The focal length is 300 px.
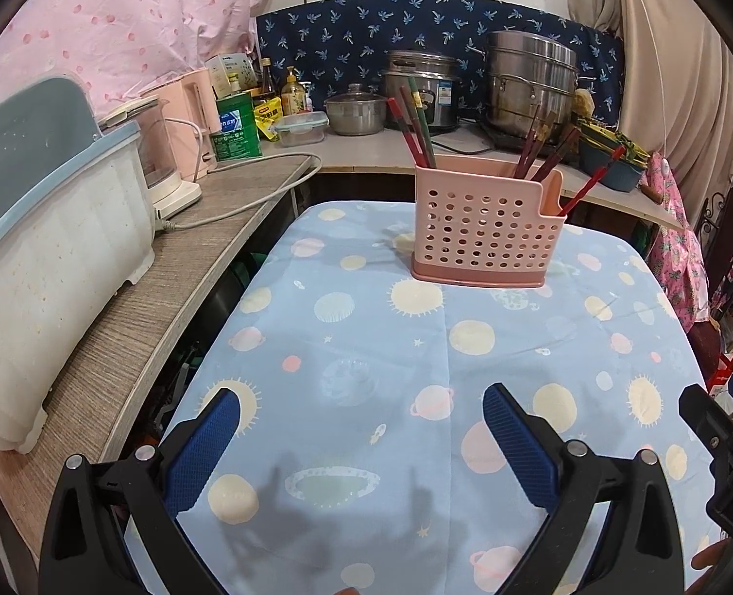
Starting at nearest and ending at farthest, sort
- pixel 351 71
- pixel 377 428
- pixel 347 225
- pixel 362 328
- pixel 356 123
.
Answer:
pixel 377 428
pixel 362 328
pixel 347 225
pixel 356 123
pixel 351 71

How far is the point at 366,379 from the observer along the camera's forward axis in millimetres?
274

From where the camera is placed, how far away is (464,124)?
3.023 feet

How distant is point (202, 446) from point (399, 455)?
0.184 meters

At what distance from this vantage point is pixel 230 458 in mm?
217

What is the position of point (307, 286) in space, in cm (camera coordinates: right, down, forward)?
(-7.4, -1.4, 37.1)

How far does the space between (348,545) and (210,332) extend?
45.3 cm

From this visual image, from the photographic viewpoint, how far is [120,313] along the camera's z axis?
0.258 metres

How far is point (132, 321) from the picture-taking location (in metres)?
0.250

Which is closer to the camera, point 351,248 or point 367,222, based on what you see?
point 351,248

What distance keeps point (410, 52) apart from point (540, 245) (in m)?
0.717

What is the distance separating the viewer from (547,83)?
51.7 cm

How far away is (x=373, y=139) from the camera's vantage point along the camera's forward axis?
0.741 meters

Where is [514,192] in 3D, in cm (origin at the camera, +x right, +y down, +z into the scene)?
(15.4, -10.9, 26.9)

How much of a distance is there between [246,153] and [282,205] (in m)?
0.190

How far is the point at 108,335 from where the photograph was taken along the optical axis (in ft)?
0.770

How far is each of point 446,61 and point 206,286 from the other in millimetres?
861

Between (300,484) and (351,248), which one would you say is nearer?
(300,484)

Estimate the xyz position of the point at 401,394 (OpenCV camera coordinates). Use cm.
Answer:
(3.3, 8.8, 26.1)

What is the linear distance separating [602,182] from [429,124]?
0.535m

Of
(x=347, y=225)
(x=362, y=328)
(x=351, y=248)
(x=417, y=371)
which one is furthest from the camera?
(x=347, y=225)

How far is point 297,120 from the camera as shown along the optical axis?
720 millimetres

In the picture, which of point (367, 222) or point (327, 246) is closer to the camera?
point (327, 246)
